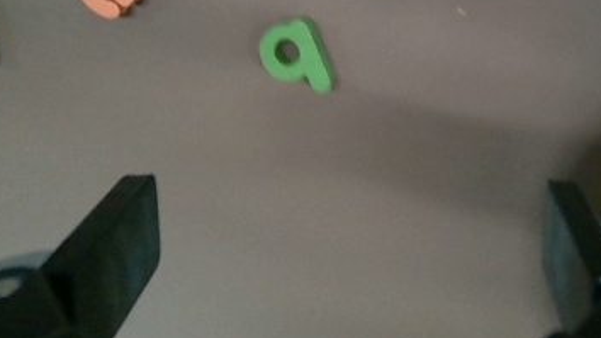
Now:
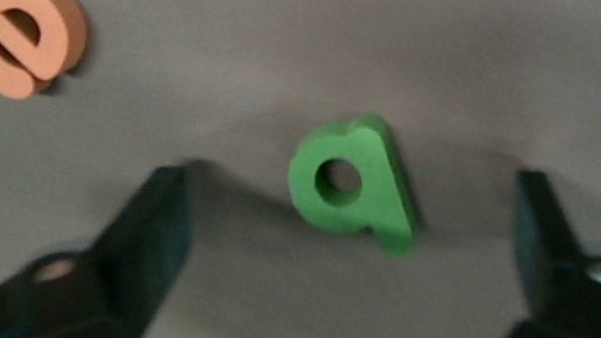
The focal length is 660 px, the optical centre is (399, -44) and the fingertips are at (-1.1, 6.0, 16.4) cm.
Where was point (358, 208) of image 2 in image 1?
[299, 67]
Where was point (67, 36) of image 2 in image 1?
out of view
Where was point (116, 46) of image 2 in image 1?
out of view
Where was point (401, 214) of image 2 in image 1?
[323, 71]
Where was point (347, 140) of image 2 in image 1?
[290, 29]
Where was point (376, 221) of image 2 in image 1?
[309, 74]
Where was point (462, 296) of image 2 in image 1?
[364, 115]
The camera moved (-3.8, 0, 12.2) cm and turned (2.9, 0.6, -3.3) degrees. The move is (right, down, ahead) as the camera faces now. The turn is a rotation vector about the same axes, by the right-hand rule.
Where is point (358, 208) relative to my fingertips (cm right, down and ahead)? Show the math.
Same point in image 1: (299, 67)
Lens distortion: small
Corrected for the turn = (299, 67) rotated by (-2.9, -0.6, 3.3) degrees = (284, 96)
Disparity in y = 96 - 208 = -112 px
Pixels from centre = 96 - (-44) = 140 px
Depth = (focal length * move down - pixels from centre * move ahead) / disparity = (660 * 0 - 140 * 12.2) / (-112) = (0 - 1708) / (-112) = -1708 / (-112) = 15.2 cm
Right of the camera = (x - centre x) * depth / focal length = (358 - 399) * 15.2 / 660 = -0.9 cm
Down from the camera = (y - centre y) * depth / focal length = (208 - (-44)) * 15.2 / 660 = 5.8 cm
From the fingertips = (right, down, depth) - fingertips = (-0.9, 5.8, 15.2) - (-1.1, 6.0, 16.4) = (0.2, -0.2, -1.2) cm
Between the fingers? yes
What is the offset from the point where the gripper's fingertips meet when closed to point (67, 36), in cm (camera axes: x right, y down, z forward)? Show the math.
Same point in image 1: out of view, so can't triangulate
Depth: about 14.4 cm
Right of the camera = (x - centre x) * depth / focal length = (67 - 399) * 14.4 / 660 = -7.2 cm
Down from the camera = (y - centre y) * depth / focal length = (36 - (-44)) * 14.4 / 660 = 1.7 cm
From the fingertips = (right, down, depth) - fingertips = (-7.2, 1.7, 14.4) - (-1.1, 6.0, 16.4) = (-6.1, -4.3, -2.0) cm
Between the fingers? no
